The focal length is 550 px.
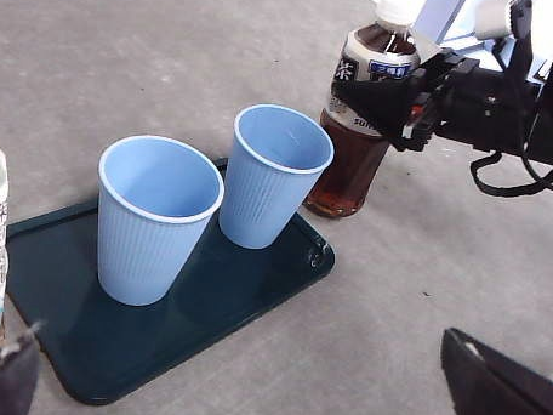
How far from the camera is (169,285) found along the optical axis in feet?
1.359

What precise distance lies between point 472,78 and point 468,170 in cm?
31.6

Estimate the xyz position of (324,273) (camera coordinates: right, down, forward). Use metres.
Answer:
(0.044, 0.061, 0.506)

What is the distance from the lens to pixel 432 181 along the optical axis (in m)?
0.692

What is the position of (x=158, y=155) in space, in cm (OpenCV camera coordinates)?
(-8.6, -3.8, 39.6)

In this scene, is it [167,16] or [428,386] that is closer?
[428,386]

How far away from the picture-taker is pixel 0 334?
0.328m

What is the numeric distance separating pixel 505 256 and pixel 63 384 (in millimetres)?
483

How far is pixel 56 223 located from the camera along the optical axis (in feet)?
1.449

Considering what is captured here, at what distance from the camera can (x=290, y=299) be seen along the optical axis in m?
0.476

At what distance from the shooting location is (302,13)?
0.922 meters

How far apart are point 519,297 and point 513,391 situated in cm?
53.8

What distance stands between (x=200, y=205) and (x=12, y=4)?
0.441m

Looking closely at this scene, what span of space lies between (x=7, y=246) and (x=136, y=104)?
24.2cm

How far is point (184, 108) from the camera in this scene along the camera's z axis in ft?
2.045

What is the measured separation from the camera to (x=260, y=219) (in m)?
0.466

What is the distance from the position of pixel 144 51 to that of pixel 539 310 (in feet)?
1.753

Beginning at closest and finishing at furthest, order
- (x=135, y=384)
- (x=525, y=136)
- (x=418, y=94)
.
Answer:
(x=135, y=384)
(x=525, y=136)
(x=418, y=94)

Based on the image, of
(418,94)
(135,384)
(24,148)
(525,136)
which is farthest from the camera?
(24,148)

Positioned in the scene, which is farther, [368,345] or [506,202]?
[506,202]

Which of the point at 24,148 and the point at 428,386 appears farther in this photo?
the point at 24,148

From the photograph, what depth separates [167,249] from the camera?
0.363 meters

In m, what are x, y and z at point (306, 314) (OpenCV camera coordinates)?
(0.025, 0.092, 0.470)
